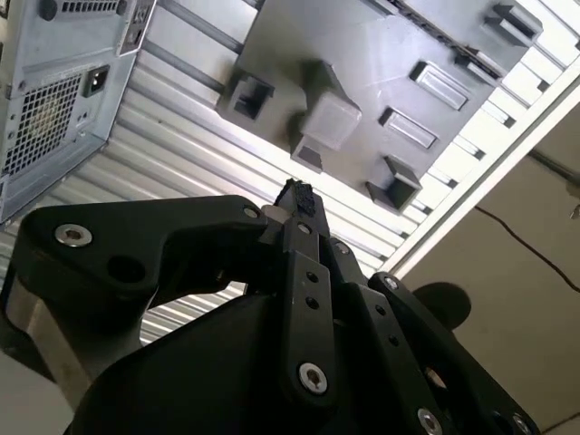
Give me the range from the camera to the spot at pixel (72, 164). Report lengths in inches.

11.8 inches

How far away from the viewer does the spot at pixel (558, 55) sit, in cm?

31.7 centimeters

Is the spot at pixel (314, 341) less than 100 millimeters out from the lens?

yes

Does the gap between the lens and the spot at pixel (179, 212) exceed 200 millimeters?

no

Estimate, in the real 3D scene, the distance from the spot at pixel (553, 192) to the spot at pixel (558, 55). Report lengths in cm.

125.0 centimeters

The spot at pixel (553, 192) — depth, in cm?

132.1 centimeters

